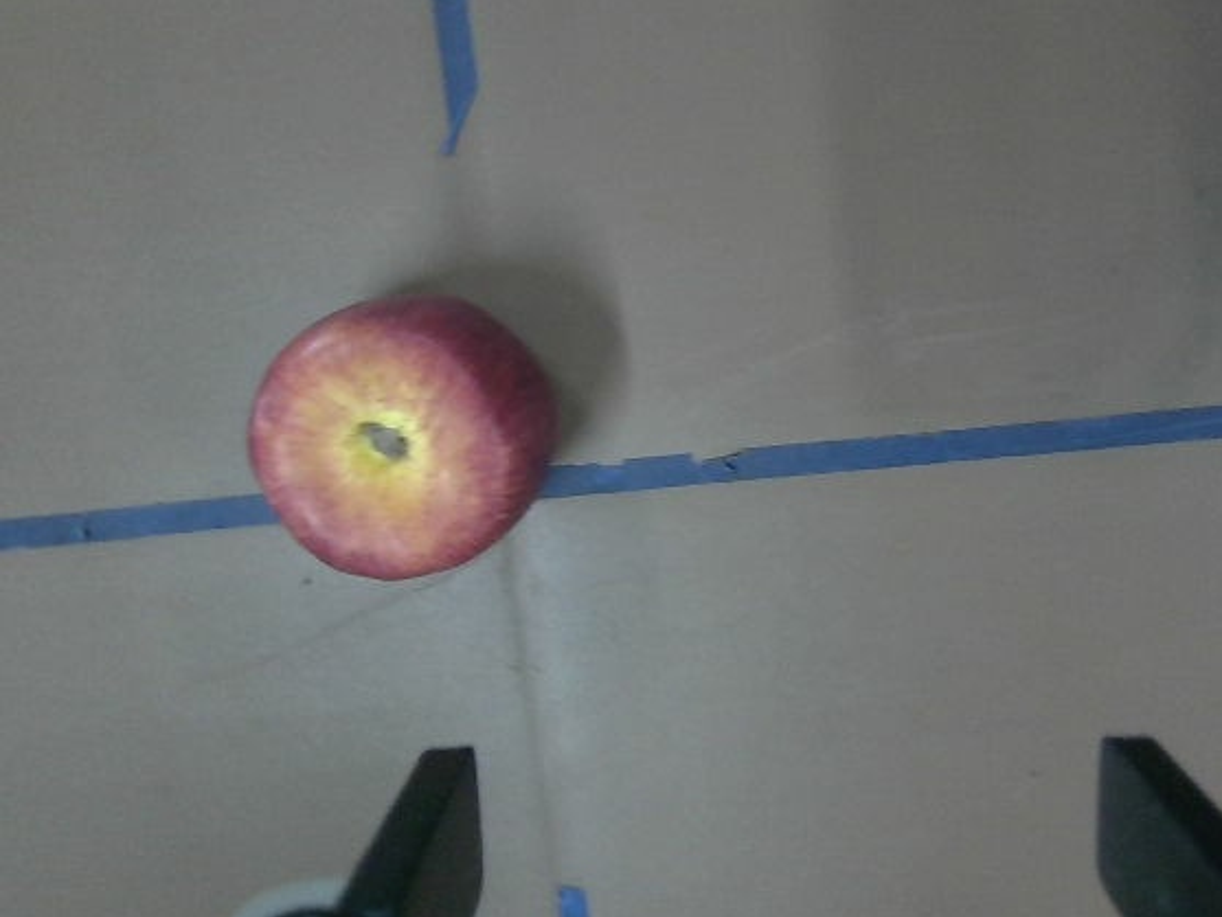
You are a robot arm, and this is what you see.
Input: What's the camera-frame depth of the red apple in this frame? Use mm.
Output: 249
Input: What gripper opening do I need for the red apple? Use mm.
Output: 75
